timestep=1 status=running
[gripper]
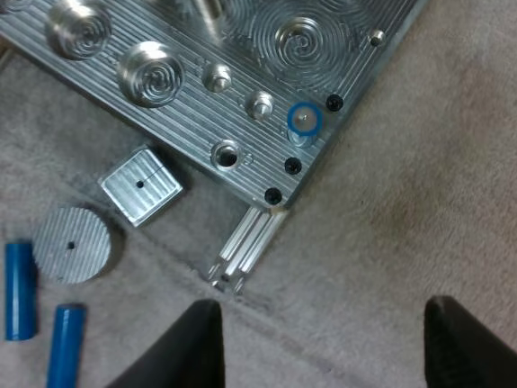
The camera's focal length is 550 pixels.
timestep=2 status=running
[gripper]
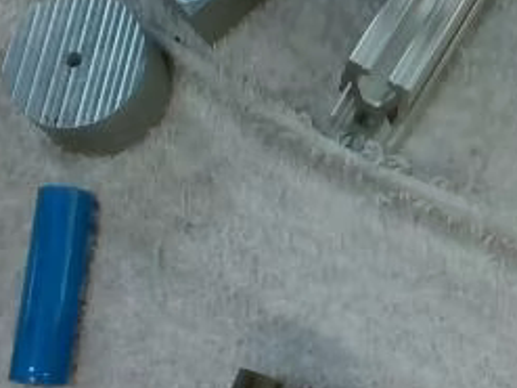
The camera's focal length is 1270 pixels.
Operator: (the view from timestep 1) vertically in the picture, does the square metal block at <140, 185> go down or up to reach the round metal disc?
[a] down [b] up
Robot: [a] down
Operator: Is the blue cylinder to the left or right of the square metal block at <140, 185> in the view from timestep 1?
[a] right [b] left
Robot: [b] left
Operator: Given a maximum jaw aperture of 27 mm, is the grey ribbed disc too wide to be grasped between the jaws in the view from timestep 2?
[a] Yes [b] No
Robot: [a] Yes
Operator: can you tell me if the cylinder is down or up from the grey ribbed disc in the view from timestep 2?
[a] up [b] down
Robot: [b] down
